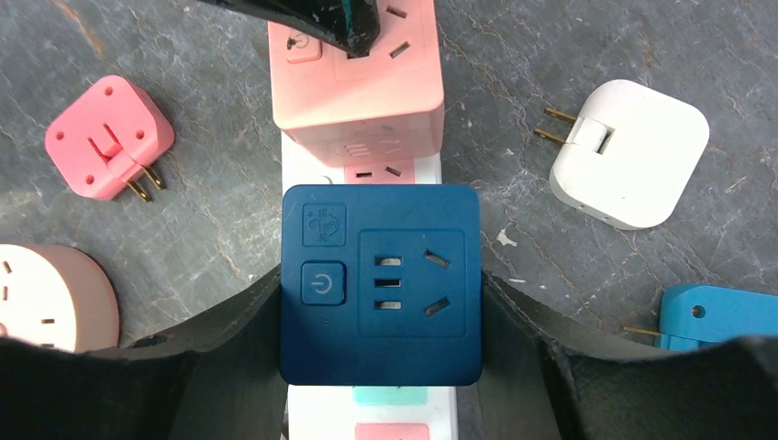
**Question:** Is the white plug at (633, 151) narrower than a width of 2.5 centimetres? True or false?
**Answer:** False.

**Question:** If the pink plug at (105, 137) stays put, which way does the white power strip go to reach it, right or left?
**Answer:** left

**Question:** Find the pink plug at (105, 137) in the image. Is the white plug at (633, 151) to the right or left of it?
**Answer:** right

